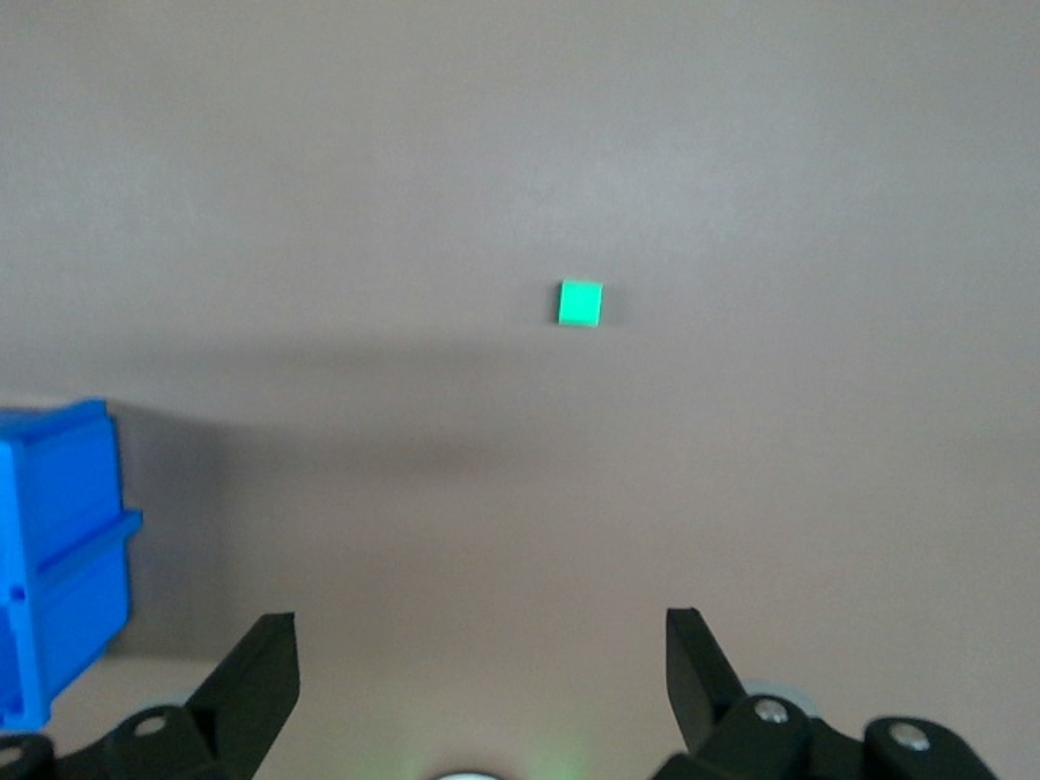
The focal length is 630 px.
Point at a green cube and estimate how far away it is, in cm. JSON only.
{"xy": [579, 296], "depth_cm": 55.8}
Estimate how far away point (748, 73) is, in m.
0.540
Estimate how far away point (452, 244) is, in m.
0.575
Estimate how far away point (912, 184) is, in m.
0.557
